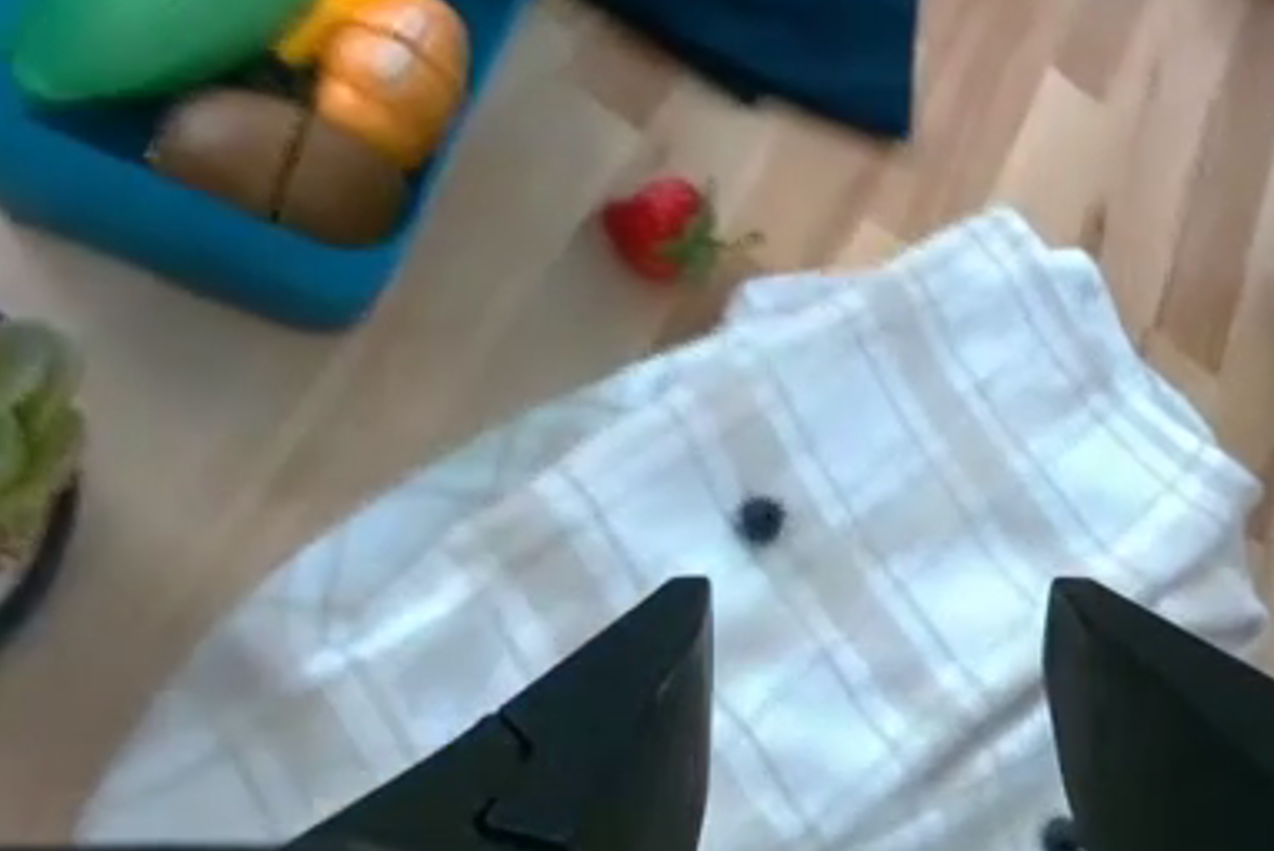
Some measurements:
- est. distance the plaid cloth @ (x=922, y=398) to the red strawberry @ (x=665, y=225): 10.8 centimeters
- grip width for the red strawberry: 3.4 centimeters
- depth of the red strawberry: 35.6 centimeters
